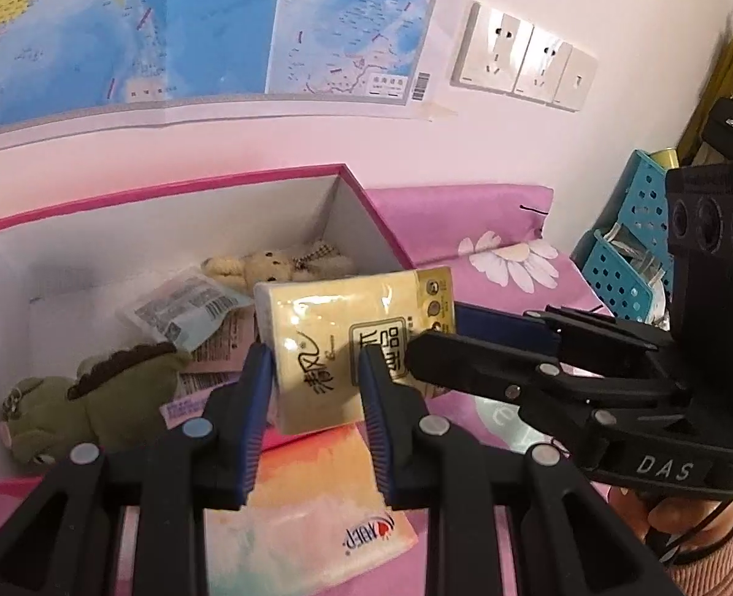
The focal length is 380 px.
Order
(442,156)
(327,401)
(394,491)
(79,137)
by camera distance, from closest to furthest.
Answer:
(394,491), (327,401), (79,137), (442,156)

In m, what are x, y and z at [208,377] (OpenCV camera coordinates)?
(-0.092, 0.049, 0.206)

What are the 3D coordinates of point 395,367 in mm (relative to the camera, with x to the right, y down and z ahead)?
(11, 25, 133)

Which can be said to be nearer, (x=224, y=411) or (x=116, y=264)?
(x=224, y=411)

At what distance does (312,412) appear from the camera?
4.77 inches

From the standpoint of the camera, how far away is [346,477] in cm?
19.3

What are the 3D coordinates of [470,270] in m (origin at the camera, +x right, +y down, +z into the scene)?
(0.118, -0.029, 0.413)

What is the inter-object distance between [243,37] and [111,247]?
182mm

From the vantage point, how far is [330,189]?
0.982 feet

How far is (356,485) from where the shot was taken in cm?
19.1

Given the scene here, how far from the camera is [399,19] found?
0.240 metres

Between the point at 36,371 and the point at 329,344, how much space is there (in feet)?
0.813

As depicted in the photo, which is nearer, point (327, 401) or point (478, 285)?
point (327, 401)

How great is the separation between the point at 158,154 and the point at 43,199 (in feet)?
0.352

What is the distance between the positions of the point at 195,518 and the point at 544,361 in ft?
0.349

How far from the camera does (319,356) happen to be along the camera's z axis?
0.120 metres

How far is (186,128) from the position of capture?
0.237 m

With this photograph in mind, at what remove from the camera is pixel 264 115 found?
26.0 cm

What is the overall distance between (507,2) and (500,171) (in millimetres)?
225

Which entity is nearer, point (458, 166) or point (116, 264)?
point (116, 264)

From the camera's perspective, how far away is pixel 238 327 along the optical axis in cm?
23.9

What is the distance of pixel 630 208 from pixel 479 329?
0.773 meters

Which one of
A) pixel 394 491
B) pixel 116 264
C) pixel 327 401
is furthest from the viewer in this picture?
pixel 116 264
